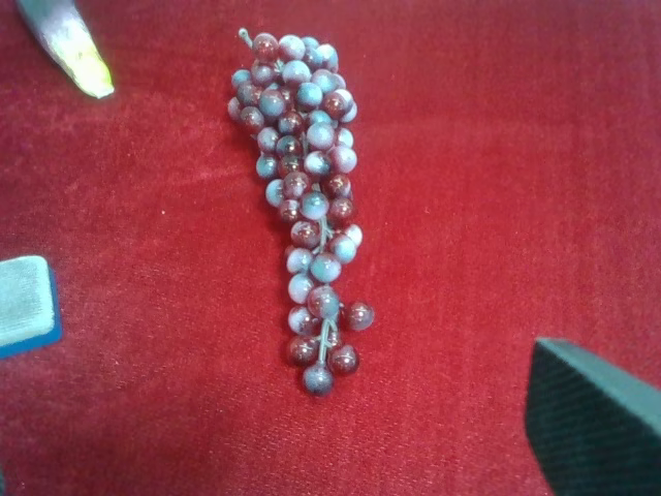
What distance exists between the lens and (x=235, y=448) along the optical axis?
0.340m

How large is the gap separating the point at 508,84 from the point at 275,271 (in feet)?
0.737

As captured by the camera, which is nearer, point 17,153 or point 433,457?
point 433,457

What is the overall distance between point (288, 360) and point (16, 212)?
0.210 m

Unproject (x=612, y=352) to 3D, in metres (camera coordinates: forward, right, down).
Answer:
(0.363, 0.157, 0.052)

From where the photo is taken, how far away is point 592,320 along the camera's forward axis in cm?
37.2

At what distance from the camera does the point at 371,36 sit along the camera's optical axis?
0.494 m

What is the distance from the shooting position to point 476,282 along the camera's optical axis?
1.266 feet

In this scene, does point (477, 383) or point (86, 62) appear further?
point (86, 62)

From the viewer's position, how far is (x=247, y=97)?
1.371ft

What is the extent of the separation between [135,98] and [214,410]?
0.244 metres

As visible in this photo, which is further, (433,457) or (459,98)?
(459,98)

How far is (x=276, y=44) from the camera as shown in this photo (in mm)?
422

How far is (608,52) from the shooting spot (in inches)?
18.90

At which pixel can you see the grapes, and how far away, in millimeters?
(308, 195), 370 millimeters

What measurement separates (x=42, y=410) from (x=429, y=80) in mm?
337

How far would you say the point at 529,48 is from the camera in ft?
1.589

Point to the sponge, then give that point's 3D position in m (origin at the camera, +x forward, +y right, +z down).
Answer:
(22, 300), at (0.361, -0.177, 0.022)

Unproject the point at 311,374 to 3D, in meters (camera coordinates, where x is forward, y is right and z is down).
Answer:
(0.339, -0.013, 0.061)
